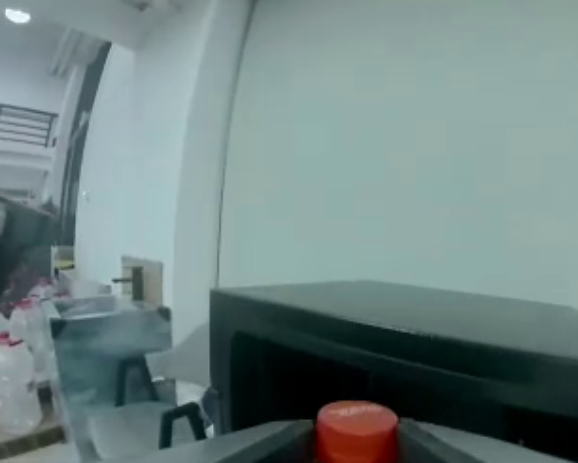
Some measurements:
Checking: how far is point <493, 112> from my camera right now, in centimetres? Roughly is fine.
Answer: From the viewpoint of this photo, point <493, 112> is 67 centimetres away.
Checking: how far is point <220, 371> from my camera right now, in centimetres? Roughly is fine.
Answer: From the viewpoint of this photo, point <220, 371> is 27 centimetres away.
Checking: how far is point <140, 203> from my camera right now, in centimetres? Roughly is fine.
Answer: From the viewpoint of this photo, point <140, 203> is 157 centimetres away.
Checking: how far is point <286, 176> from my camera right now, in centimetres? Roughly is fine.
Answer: From the viewpoint of this photo, point <286, 176> is 115 centimetres away.
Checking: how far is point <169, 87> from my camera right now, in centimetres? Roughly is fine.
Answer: From the viewpoint of this photo, point <169, 87> is 152 centimetres away.
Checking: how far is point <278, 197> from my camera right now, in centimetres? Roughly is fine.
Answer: From the viewpoint of this photo, point <278, 197> is 116 centimetres away.
